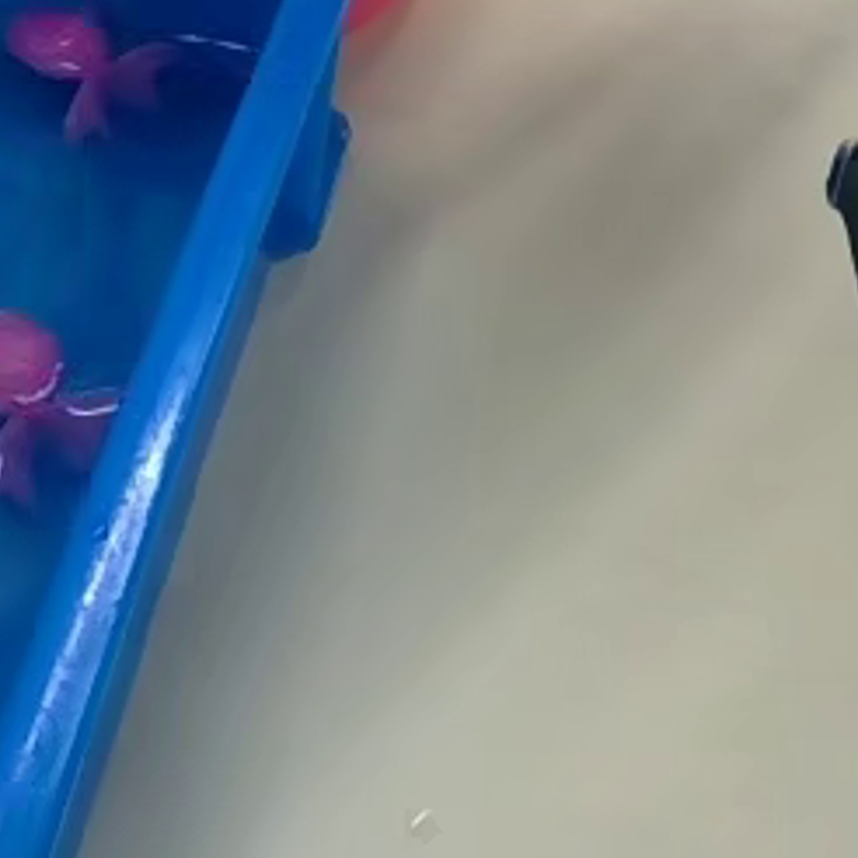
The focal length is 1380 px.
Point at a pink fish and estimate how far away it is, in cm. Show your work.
Pixel: (64, 43)
Edge pixels: (11, 54), (156, 103)
Size in the image = √((156 - 11)² + (103 - 54)²) = 153 px
Physical size ≈ 3.4 cm
Depth = focal length · physical size / size in the image = 1380 · 3.4 / 153 = 30.7 cm
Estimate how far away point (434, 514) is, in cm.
25.7
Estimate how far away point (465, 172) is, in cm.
32.0
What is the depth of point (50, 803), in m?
0.16
